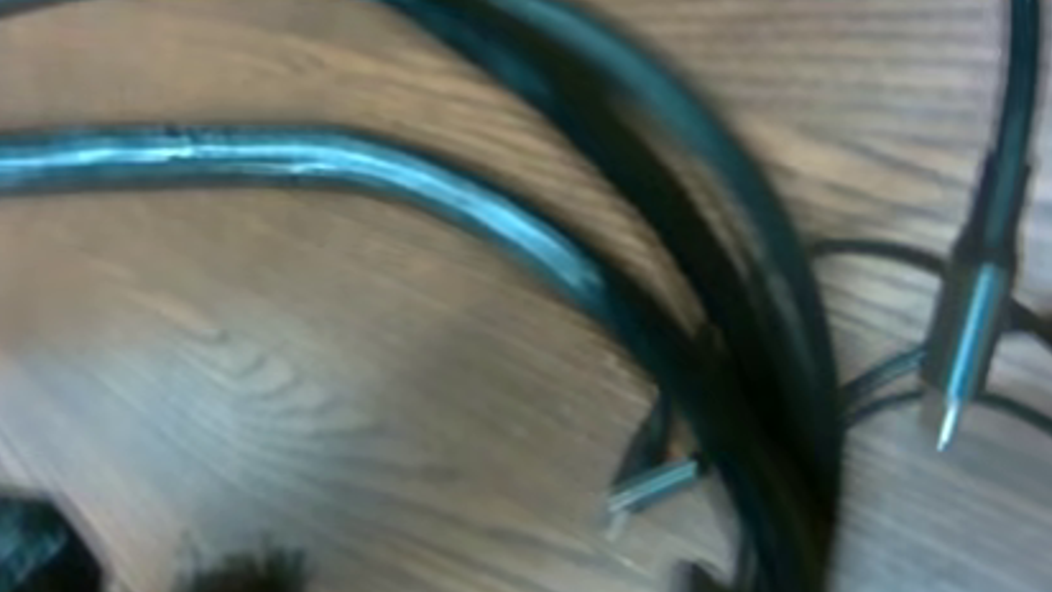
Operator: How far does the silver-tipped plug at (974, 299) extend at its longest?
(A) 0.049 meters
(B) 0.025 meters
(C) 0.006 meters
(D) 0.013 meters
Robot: A
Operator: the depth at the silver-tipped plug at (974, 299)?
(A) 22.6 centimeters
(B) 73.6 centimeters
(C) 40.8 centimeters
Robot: A
